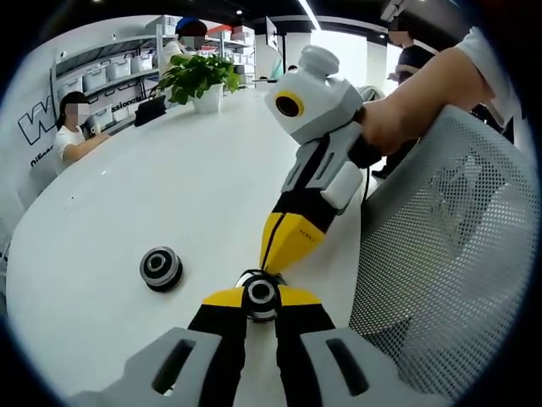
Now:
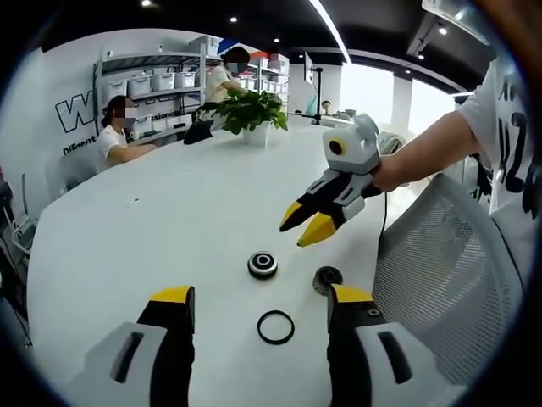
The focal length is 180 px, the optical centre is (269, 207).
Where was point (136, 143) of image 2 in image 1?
[98, 137]
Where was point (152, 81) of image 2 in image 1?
[108, 71]
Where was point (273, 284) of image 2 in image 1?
[177, 300]
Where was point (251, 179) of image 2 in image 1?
[188, 148]
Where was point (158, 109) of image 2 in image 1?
[119, 99]
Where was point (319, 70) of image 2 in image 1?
[283, 34]
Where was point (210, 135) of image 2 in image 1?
[164, 112]
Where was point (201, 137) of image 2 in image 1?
[154, 116]
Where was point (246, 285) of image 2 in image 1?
[145, 300]
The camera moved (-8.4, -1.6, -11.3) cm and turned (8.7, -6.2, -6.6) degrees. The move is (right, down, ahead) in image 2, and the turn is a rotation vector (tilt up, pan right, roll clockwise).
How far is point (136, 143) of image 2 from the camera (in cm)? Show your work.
Same point in image 1: (98, 137)
Lens distortion: too large to triangulate
Depth ≈ 153.4 cm
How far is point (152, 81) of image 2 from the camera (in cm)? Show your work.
Same point in image 1: (108, 71)
Lens distortion: too large to triangulate
Depth ≈ 138.4 cm
